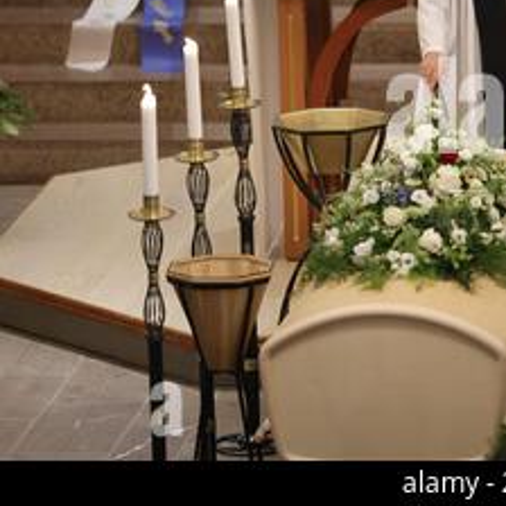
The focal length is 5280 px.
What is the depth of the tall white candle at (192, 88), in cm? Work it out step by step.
Endpoints: (190, 37), (195, 141)
Physical size ≈ 28.9 cm
Size in the image = √((195 − 190)² + (141 − 37)²) = 104 px
Depth = focal length × physical size ÷ size in the image = 5280 × 28.9 ÷ 104 = 1467.2 cm
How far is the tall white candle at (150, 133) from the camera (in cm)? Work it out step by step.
Endpoints: (147, 83), (151, 196)
Physical size ≈ 30.0 cm
Size in the image = √((151 − 147)² + (196 − 83)²) = 113 px
Depth = focal length × physical size ÷ size in the image = 5280 × 30.0 ÷ 113 = 1401.8 cm
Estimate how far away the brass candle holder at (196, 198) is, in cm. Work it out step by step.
Endpoints: (197, 140), (192, 256)
Physical size ≈ 32.6 cm
Size in the image = √((197 − 192)² + (256 − 140)²) = 116 px
Depth = focal length × physical size ÷ size in the image = 5280 × 32.6 ÷ 116 = 1483.9 cm
